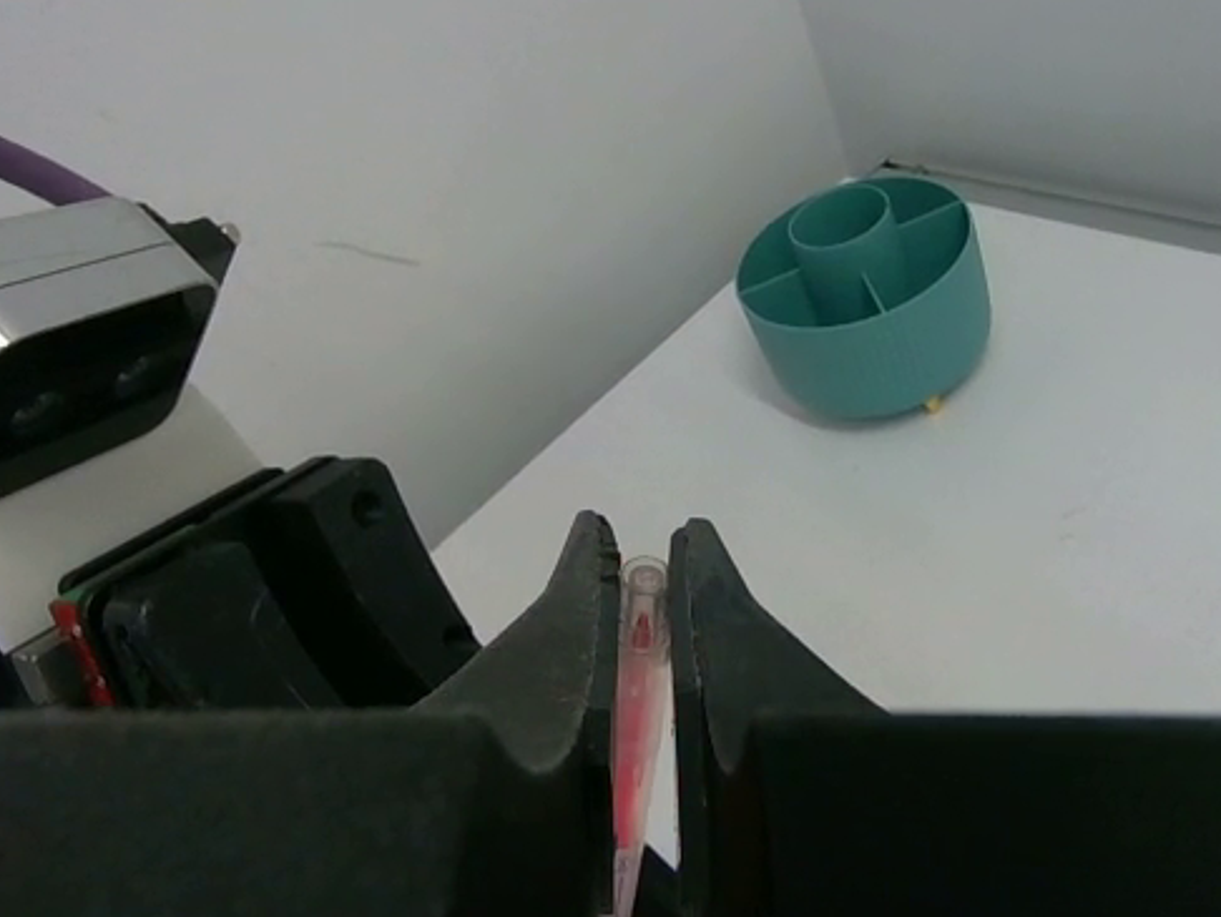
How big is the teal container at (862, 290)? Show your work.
Real span ~ 13.5 cm
Edges: (757, 337), (981, 262)
Span in pixels = sqrt((981 - 757)**2 + (337 - 262)**2) = 236 px
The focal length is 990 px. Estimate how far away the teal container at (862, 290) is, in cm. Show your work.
Depth = focal length * real span / span in pixels = 990 * 13.5 / 236 = 56.6 cm
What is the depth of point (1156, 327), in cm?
58.7
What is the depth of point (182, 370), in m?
0.177
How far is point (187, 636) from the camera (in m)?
0.157
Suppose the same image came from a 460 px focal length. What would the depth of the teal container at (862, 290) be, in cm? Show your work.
Depth = focal length * real span / span in pixels = 460 * 13.5 / 236 = 26.3 cm
